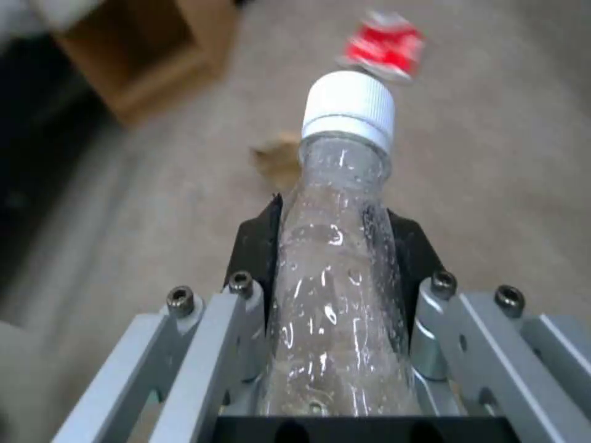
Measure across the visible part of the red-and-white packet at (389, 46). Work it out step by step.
Real size ≈ 14.3 cm
Edge pixels: (355, 35), (420, 56)
Apparent size = √((420 - 355)² + (56 - 35)²) = 68 px
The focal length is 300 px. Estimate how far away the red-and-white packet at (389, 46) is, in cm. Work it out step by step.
Distance from the camera = focal length · real size / apparent size = 300 · 14.3 / 68 = 63.1 cm
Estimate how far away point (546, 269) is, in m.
0.31
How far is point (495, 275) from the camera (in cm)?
32.9
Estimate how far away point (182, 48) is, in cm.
97.3
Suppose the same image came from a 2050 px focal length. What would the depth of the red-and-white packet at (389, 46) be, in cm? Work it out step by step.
Distance from the camera = focal length · real size / apparent size = 2050 · 14.3 / 68 = 431.1 cm
